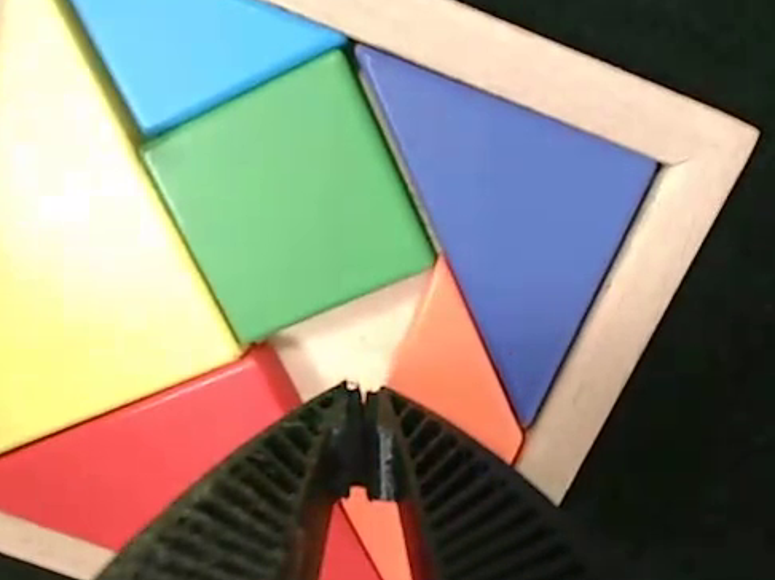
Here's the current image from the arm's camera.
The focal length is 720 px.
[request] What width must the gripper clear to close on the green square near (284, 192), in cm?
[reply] roughly 3.7 cm
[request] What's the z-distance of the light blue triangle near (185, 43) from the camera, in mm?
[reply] roughly 112 mm
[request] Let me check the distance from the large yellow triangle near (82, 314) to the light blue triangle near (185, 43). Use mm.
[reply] roughly 49 mm
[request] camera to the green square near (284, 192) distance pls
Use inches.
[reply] roughly 4.6 in
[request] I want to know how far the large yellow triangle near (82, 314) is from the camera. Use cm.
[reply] roughly 12.6 cm
